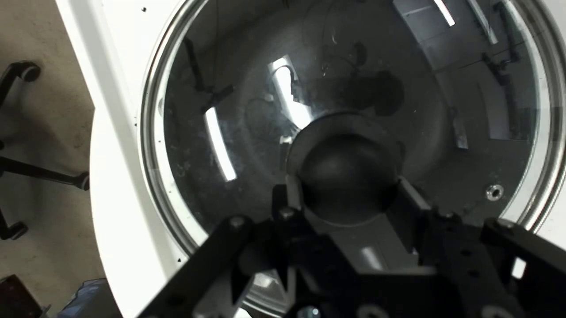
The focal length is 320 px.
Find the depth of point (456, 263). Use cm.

9.3 centimeters.

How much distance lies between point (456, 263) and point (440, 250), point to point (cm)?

0.7 centimeters.

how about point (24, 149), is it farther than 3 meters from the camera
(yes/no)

No.

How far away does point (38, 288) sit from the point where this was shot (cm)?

145.9 centimeters.

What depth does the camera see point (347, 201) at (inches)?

6.1 inches.

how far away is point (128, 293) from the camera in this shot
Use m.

0.435 meters.

